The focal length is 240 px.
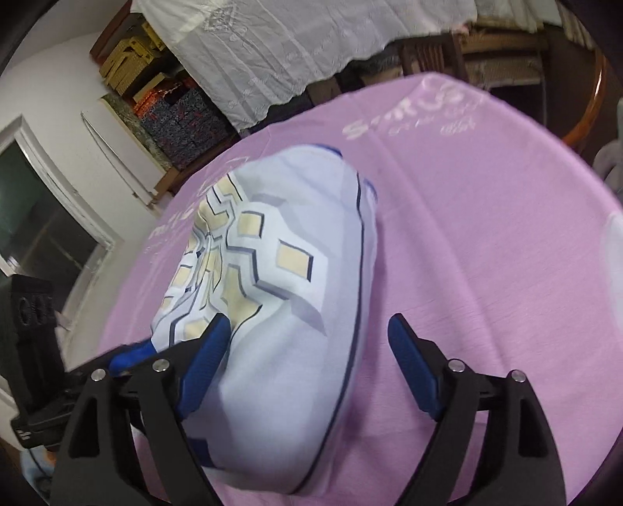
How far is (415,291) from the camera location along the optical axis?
0.579 feet

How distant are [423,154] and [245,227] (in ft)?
0.835

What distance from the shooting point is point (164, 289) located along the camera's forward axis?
36.8cm

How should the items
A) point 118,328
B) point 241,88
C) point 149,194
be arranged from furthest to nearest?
point 149,194, point 241,88, point 118,328

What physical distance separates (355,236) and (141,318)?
0.422m

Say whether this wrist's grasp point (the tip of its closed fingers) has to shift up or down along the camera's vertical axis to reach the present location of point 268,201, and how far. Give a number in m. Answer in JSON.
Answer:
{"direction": "up", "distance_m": 0.070}

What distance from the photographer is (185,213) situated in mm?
552

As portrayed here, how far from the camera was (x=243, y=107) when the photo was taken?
96.8 cm

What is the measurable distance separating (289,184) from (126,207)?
1.425 m

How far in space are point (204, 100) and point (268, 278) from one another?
142.0cm

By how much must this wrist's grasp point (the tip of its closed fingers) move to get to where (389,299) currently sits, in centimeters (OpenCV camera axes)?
(6.4, -0.1, 5.4)

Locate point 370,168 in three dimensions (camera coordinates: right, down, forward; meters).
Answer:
(0.082, -0.115, 0.299)

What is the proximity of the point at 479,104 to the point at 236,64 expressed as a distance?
100.3 centimetres

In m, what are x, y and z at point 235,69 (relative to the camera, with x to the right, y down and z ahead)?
(-0.332, -0.842, 0.812)

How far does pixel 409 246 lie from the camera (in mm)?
205

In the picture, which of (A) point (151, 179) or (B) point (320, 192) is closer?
(B) point (320, 192)

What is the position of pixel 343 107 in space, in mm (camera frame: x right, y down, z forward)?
(84, -361, 504)

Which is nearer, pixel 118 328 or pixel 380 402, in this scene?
pixel 380 402

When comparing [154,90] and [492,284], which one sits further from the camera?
[154,90]

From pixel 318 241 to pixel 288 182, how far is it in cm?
5.1

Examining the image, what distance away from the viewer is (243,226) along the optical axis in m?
0.143

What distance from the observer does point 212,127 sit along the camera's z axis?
120.1 centimetres

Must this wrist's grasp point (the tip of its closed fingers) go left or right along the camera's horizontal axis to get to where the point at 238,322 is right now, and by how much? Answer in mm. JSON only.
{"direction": "left", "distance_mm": 36}

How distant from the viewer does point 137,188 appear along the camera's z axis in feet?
3.767

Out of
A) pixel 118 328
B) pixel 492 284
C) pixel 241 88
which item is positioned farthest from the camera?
pixel 241 88

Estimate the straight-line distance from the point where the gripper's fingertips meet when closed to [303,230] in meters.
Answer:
0.051

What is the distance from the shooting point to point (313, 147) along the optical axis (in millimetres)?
178
